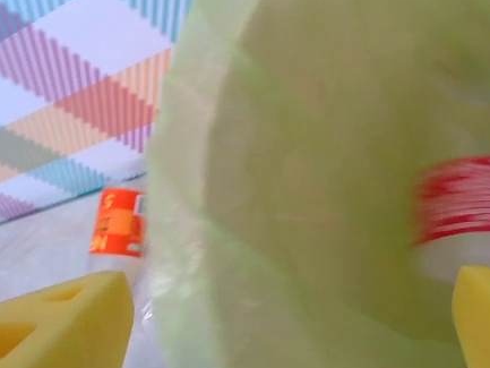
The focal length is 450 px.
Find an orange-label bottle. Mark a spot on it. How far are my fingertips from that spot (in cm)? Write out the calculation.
Where the fingertips would meet: pixel (290, 291), depth ≈ 9.3 cm
Orange-label bottle: pixel (119, 234), depth ≈ 50.6 cm
Forward = object depth − fingertip depth = 50.6 − 9.3 = 41.3 cm
Right of the fingertips ≈ -18.9 cm
Down from the fingertips ≈ 9.2 cm
Total distance = √(forward² + right² + down²) = √(41.3² + (-18.9)² + 9.2²) = 46.3 cm
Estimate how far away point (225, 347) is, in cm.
10.5
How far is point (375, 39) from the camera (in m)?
0.199
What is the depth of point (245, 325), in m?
0.112
